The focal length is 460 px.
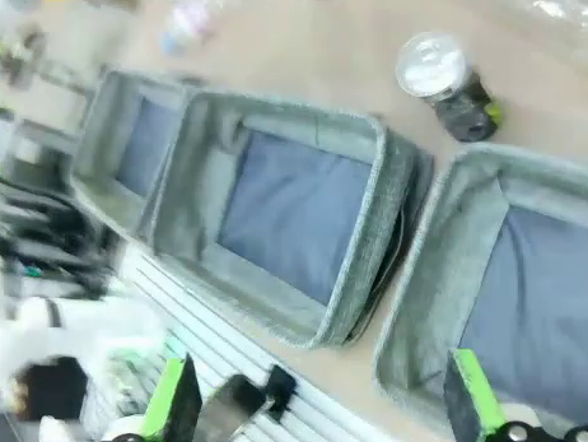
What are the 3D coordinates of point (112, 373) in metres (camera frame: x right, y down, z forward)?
(-0.376, 0.310, 0.869)

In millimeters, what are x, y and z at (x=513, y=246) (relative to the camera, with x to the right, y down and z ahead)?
(195, 21, 380)

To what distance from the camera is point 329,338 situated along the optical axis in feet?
1.35

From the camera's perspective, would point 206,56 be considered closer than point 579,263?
No

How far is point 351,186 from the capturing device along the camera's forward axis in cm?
50.3

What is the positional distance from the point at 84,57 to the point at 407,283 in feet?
6.72

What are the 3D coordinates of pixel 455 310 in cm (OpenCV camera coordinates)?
(14.8, 8.1, 40.2)

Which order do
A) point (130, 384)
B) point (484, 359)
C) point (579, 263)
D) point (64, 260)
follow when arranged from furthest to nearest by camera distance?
point (64, 260) → point (130, 384) → point (484, 359) → point (579, 263)

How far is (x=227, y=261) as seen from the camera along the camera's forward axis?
590 mm

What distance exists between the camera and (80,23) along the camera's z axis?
186.9 centimetres

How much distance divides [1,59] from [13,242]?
925 mm

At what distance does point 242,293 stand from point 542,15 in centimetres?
46.6

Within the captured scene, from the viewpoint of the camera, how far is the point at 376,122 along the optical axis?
383 millimetres

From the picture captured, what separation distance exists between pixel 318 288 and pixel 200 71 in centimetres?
42.5

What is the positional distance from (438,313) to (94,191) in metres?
0.64

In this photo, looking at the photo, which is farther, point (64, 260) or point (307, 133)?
point (64, 260)

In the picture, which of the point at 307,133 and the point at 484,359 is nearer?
the point at 484,359

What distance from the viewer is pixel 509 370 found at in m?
0.36

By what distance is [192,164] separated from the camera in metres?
0.59

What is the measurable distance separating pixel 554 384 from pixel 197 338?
0.64 meters

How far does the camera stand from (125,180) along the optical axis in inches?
31.49

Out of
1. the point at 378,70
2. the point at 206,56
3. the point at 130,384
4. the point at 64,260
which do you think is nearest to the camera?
the point at 378,70

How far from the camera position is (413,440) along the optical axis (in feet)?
1.37
